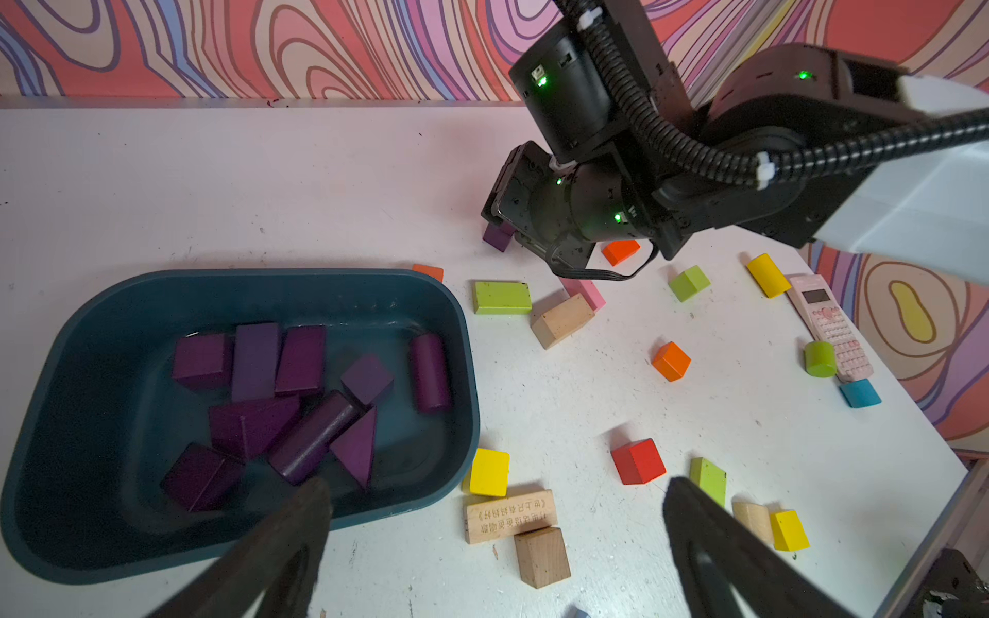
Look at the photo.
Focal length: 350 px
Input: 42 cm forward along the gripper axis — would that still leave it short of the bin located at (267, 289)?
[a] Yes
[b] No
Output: b
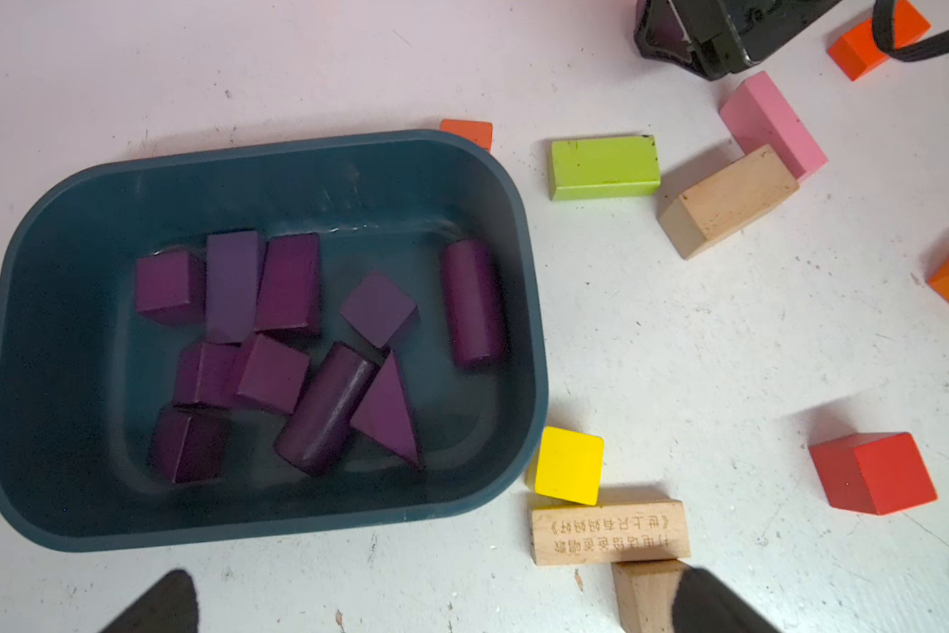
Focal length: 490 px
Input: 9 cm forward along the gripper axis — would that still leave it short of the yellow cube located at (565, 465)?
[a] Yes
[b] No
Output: a
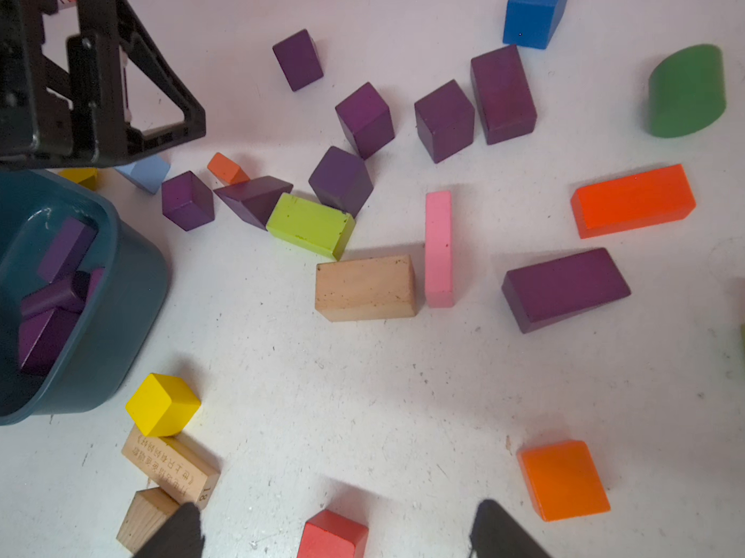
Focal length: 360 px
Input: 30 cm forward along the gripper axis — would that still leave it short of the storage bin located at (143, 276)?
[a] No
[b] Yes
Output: a
